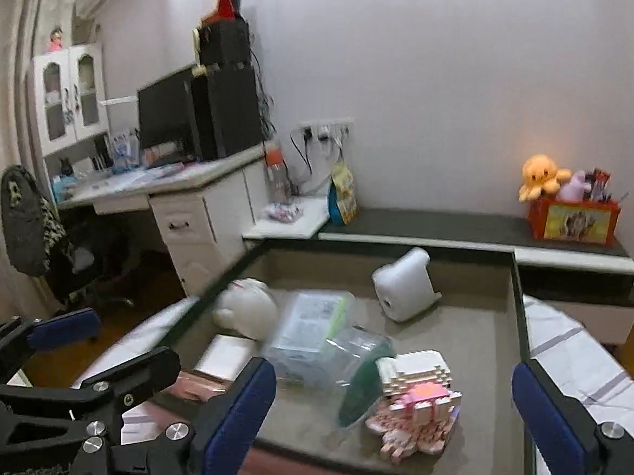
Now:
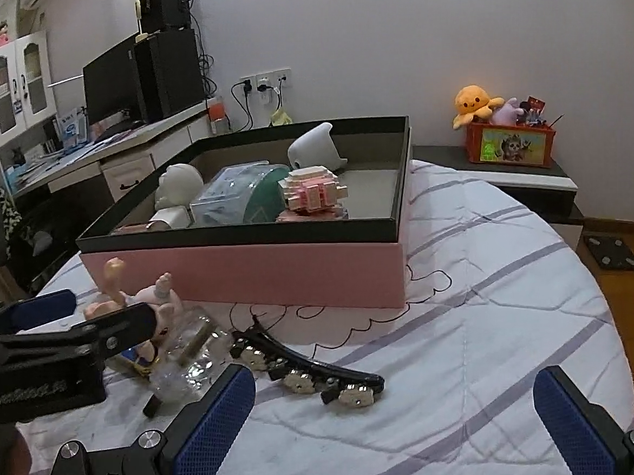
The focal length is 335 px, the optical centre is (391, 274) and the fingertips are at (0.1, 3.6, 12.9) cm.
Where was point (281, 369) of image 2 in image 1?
out of view
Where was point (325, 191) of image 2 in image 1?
[437, 409]
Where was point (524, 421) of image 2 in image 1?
out of view
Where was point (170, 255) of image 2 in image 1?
[255, 452]
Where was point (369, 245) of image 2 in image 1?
out of view
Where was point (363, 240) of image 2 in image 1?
out of view
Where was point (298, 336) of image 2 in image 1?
out of view
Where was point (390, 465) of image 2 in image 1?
out of view
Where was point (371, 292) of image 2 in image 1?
out of view
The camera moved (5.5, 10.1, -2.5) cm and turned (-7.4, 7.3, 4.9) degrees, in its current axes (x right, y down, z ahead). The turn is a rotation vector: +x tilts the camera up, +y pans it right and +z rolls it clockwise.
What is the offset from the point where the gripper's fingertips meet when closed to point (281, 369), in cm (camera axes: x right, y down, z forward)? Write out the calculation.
Match in image 1: out of view, so can't triangulate
Estimated depth ≈ 15.5 cm
Right of the camera ≈ -5.5 cm
Down from the camera ≈ 4.8 cm
From the fingertips = (right, down, depth) − fingertips = (-5.5, 4.8, 15.5) − (0.1, 3.6, 12.9) = (-5.6, 1.2, 2.6) cm
Between the fingers? no
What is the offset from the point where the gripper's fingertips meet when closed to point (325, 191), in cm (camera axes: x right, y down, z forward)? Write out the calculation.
Match in image 1: (437, 409)
Lens distortion: small
With the camera's turn undone = (437, 409) rotated by (7.4, -7.3, -4.9) degrees = (402, 357)
Parallax in y = 357 − 191 = 166 px
Pixels from centre = 357 − 274 = 83 px
Depth = (focal length × move down − pixels from centre × move ahead) ÷ parallax = (335 × 10.1 − 83 × (-2.5)) ÷ 166 = (3383.5 − (-207.5)) ÷ 166 = 3591 ÷ 166 = 21.6 cm
Right of the camera ≈ -4.4 cm
Down from the camera ≈ -5.6 cm
From the fingertips = (right, down, depth) − fingertips = (-4.4, -5.6, 21.6) − (0.1, 3.6, 12.9) = (-4.5, -9.2, 8.7) cm
Between the fingers? no
